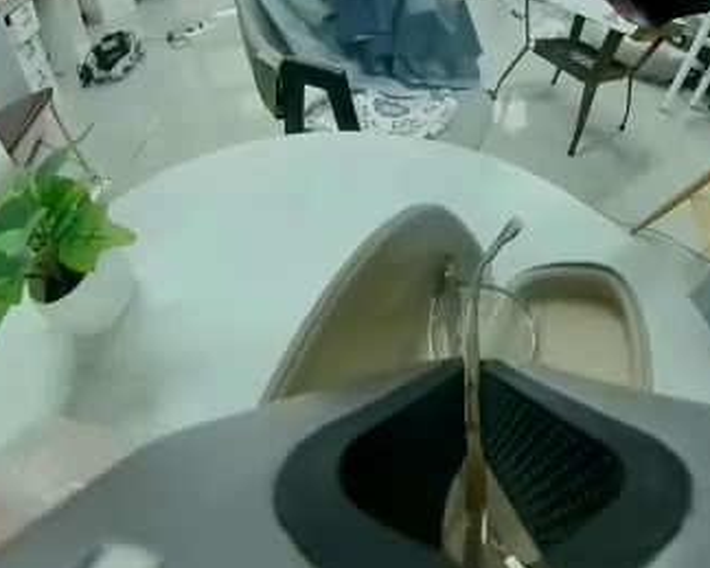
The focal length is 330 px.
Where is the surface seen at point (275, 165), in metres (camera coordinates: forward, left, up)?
(0.248, 0.064, 0.086)

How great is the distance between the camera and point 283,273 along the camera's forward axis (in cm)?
20.2

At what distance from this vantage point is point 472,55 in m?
0.67

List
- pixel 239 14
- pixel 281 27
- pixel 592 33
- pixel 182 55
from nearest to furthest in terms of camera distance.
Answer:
pixel 239 14 < pixel 281 27 < pixel 592 33 < pixel 182 55

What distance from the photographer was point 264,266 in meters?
0.21

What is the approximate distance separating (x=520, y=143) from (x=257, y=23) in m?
1.17

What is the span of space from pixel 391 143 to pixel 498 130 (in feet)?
4.25

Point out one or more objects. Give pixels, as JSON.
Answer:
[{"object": "glasses", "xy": [478, 290]}, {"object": "case tray", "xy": [608, 319]}]

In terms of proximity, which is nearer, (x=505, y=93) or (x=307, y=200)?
(x=307, y=200)

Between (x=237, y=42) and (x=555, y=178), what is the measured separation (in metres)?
2.13

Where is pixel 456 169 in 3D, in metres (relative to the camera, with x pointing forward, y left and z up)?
(0.228, -0.073, 0.084)

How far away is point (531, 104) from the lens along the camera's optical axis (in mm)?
1351

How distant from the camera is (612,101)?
1.33 m

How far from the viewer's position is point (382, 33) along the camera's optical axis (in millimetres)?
581

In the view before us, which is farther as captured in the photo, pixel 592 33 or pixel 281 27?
pixel 592 33

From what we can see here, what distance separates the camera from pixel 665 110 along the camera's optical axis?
125.8 centimetres

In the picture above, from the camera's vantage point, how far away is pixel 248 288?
0.20m

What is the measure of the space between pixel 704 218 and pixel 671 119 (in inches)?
54.03
